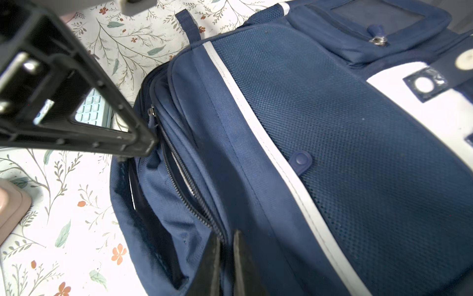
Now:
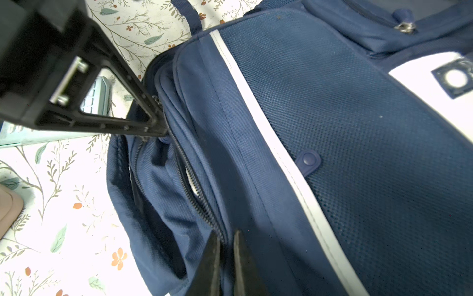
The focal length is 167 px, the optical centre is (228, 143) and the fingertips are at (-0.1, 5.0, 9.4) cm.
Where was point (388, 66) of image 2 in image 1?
[365, 75]
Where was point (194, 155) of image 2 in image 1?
[190, 159]
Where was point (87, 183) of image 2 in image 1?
[91, 183]
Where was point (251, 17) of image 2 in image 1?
[242, 31]
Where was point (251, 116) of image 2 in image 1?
[245, 120]
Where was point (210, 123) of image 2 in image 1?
[206, 128]
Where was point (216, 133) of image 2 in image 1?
[212, 137]
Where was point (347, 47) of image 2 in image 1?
[329, 58]
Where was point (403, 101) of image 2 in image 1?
[381, 105]
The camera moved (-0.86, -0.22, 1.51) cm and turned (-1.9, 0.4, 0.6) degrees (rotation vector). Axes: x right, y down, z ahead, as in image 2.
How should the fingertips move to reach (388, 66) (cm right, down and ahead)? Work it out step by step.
Match in image 1: (365, 75)
Lens distortion: small
Corrected for the turn = (365, 75) rotated by (1.9, -0.4, -0.6) degrees = (364, 67)
Parallax in x = 364 - 388 = -24 px
Pixels from centre = 364 - 228 = 136 px
Depth = (focal length · move right - pixels from centre · move ahead) / parallax = (167 · (-0.86) - 136 · 1.51) / (-24) = (-143.62 - 205.36) / (-24) = -348.98 / (-24) = 14.5 cm
Right of the camera ≈ 14.0 cm
Down from the camera ≈ -6.3 cm
From the fingertips = (right, down, depth) - fingertips = (14.0, -6.3, 14.5) - (-0.1, 5.0, 9.4) = (14.1, -11.3, 5.1) cm
Between the fingers? no
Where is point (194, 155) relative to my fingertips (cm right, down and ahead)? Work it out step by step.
Match in image 1: (190, 159)
Lens distortion: small
Corrected for the turn = (190, 159) rotated by (1.9, -0.4, -0.6) degrees = (189, 154)
Parallax in x = 189 - 194 = -5 px, too small to triangulate
Depth ≈ 10.4 cm
Right of the camera = (x - centre x) · depth / focal length = (194 - 228) · 10.4 / 167 = -2.1 cm
Down from the camera = (y - centre y) · depth / focal length = (155 - 143) · 10.4 / 167 = 0.7 cm
From the fingertips = (right, down, depth) - fingertips = (-2.1, 0.7, 10.4) - (-0.1, 5.0, 9.4) = (-2.0, -4.3, 1.0) cm
Between the fingers? no
